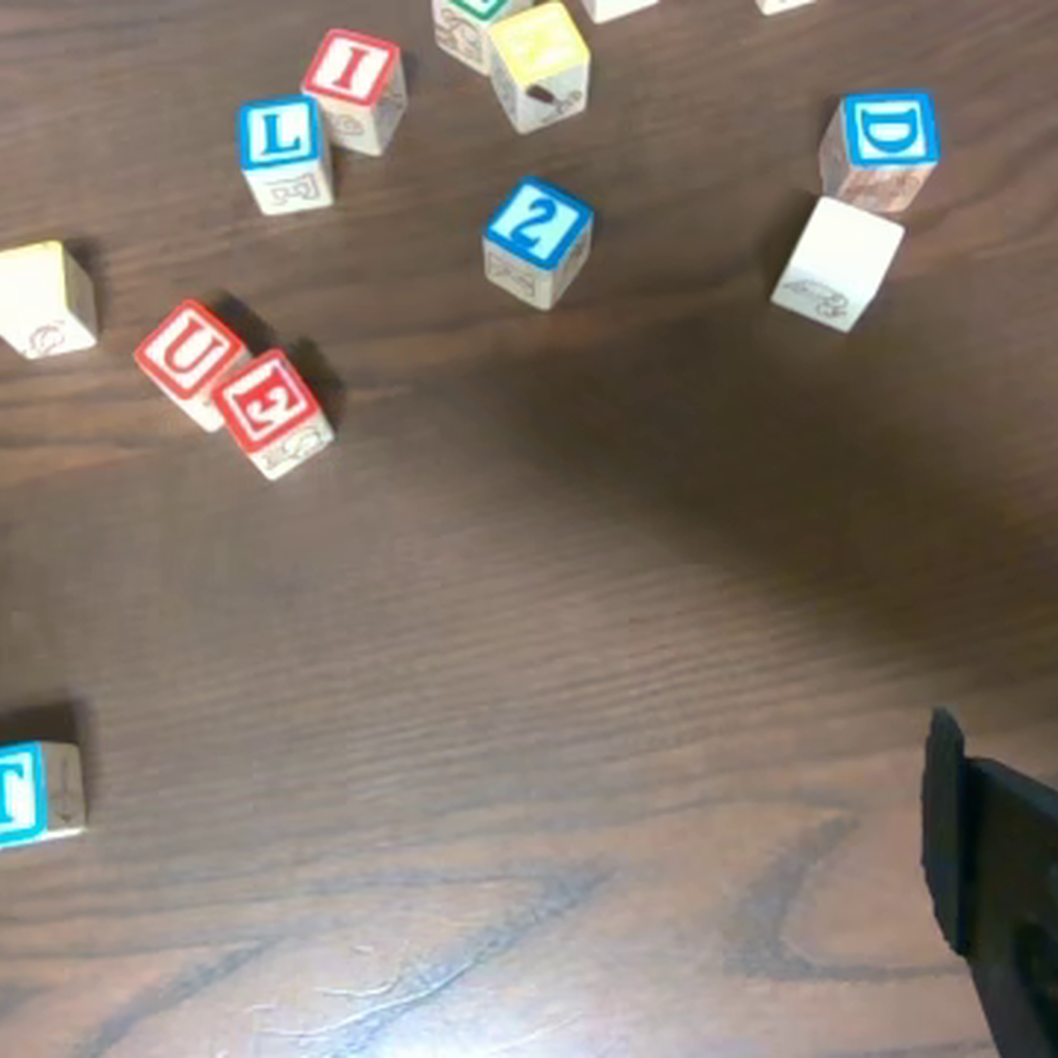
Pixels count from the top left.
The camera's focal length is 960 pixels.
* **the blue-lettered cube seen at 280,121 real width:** 1.3 inches.
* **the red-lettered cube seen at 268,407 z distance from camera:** 13.0 inches.
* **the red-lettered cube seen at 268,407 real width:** 1.2 inches.
